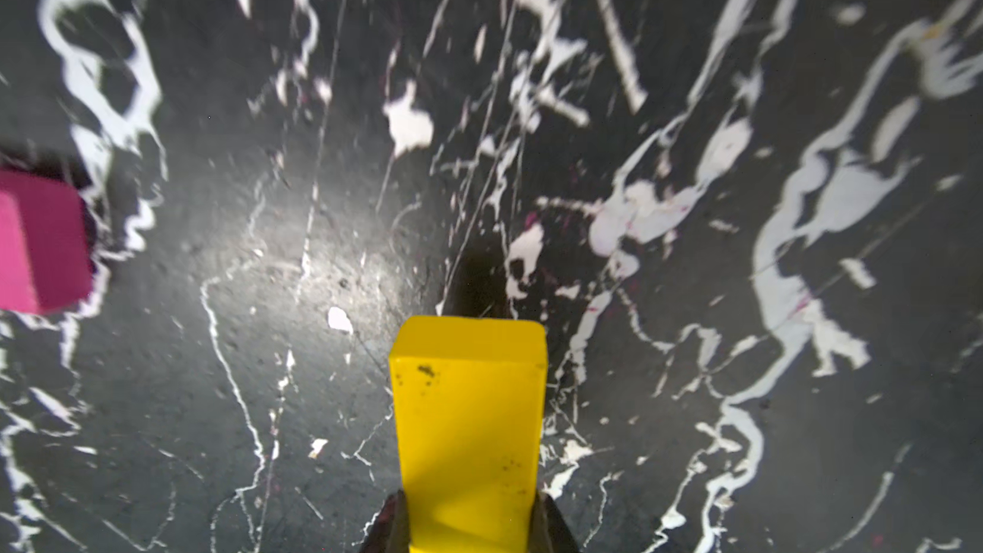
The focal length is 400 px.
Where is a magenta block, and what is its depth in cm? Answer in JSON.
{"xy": [3, 223], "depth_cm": 8.8}
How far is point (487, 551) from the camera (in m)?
0.090
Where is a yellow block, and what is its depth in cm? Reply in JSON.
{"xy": [466, 366], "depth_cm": 7.2}
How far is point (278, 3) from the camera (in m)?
0.085
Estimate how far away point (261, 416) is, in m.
0.122
